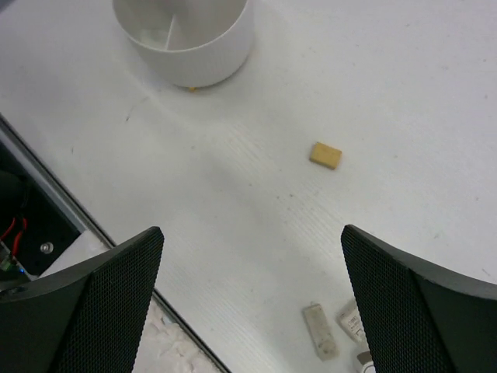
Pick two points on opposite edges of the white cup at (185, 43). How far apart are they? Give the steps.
Actual size ≈ 12.9 cm
Edge pixels: (133, 43), (251, 43)
Size in pixels = 251 − 133 = 118 px
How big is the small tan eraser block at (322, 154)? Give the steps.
Actual size ≈ 3.3 cm
Edge pixels: (312, 150), (339, 161)
Size in pixels = √((339 − 312)² + (161 − 150)²) = 29 px
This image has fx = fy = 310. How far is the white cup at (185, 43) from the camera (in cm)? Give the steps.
Distance from the camera = focal length × actual size ÷ size in pixels = 310 × 12.9 ÷ 118 = 33.9 cm
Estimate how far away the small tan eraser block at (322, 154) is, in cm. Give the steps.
Distance from the camera = focal length × actual size ÷ size in pixels = 310 × 3.3 ÷ 29 = 35.3 cm
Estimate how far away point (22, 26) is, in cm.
43.2
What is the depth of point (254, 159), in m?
0.372
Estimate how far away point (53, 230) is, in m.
0.358
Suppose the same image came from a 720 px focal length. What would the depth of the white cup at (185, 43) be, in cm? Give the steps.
Distance from the camera = focal length × actual size ÷ size in pixels = 720 × 12.9 ÷ 118 = 78.7 cm
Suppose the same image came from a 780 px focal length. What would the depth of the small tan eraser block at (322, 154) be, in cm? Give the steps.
Distance from the camera = focal length × actual size ÷ size in pixels = 780 × 3.3 ÷ 29 = 88.8 cm
